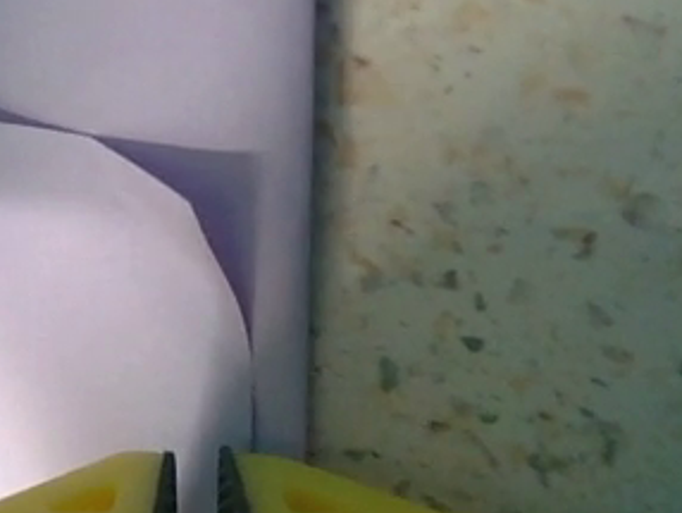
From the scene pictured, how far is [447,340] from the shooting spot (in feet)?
0.285

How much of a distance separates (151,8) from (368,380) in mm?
42

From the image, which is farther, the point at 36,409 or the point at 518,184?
the point at 36,409

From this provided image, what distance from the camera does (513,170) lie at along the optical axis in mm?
81

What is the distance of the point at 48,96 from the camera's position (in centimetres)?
10.0

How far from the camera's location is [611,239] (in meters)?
0.079

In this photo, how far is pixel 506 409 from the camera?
3.39 inches

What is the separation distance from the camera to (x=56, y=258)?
10.4cm

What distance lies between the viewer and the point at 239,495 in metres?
0.082

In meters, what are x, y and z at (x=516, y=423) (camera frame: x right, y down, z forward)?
(0.015, 0.014, 0.086)

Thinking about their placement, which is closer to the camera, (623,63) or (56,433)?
(623,63)

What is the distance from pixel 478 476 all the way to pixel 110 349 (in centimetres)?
4.1

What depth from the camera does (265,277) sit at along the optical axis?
93 millimetres

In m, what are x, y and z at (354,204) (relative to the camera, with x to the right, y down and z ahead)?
(0.001, -0.005, 0.087)

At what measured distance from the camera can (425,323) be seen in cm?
8.7

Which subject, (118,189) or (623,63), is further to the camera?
(118,189)

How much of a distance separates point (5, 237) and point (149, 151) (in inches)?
0.96

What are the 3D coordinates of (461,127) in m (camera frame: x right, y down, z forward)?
(0.010, -0.011, 0.082)

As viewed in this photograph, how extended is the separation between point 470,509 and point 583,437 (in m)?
0.013

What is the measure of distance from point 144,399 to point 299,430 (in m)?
0.019
